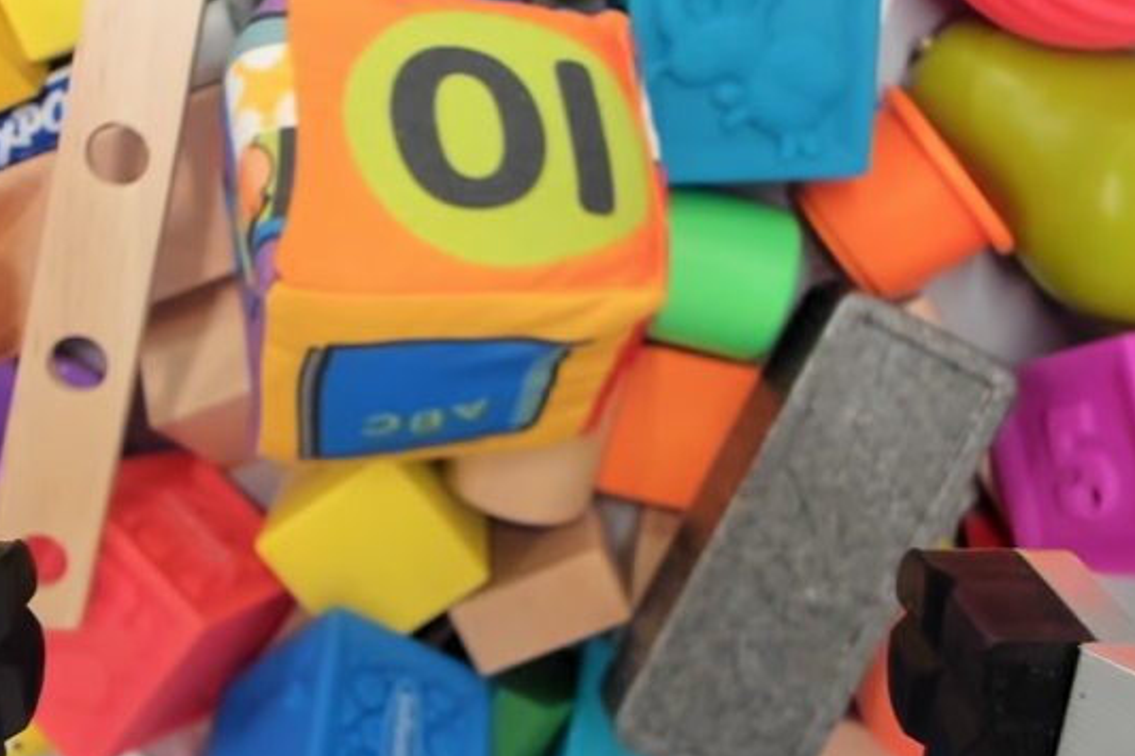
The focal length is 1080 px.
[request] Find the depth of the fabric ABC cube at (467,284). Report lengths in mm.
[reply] 188 millimeters.
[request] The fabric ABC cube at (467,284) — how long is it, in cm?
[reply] 9.9 centimeters.
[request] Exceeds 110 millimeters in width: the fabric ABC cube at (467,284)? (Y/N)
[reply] N.
